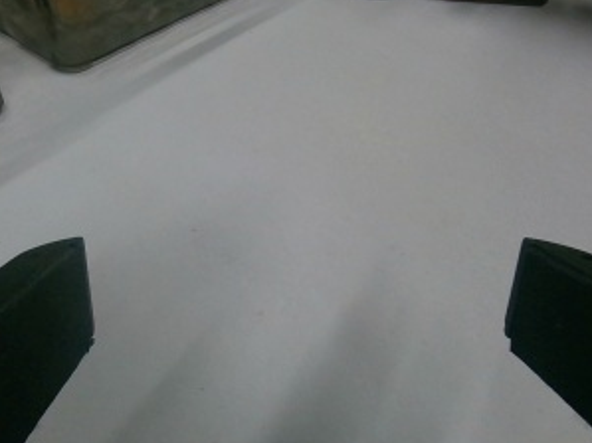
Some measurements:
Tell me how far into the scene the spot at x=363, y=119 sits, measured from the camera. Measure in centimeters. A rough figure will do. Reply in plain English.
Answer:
Depth: 22 cm.
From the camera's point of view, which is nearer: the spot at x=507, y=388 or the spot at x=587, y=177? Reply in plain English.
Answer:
The spot at x=507, y=388 sits closer.
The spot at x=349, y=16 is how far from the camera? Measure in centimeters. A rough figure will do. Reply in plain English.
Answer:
29 cm or so.
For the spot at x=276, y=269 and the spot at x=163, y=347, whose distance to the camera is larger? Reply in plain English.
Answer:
I think the spot at x=276, y=269.
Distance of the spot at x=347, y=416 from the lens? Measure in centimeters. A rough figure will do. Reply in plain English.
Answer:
I'd say 13 cm.
